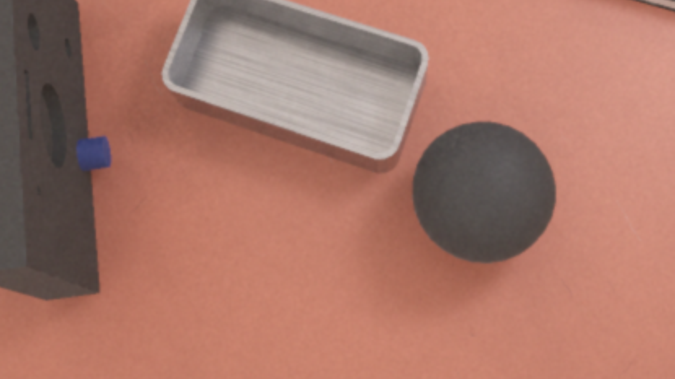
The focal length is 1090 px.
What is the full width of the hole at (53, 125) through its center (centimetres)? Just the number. 4.1
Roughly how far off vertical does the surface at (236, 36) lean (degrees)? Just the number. 90
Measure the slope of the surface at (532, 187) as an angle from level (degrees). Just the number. 38
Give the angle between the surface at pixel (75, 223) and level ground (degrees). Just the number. 90
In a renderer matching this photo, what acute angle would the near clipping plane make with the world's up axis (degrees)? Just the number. 79
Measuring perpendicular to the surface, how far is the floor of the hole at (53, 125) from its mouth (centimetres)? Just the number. 0.7
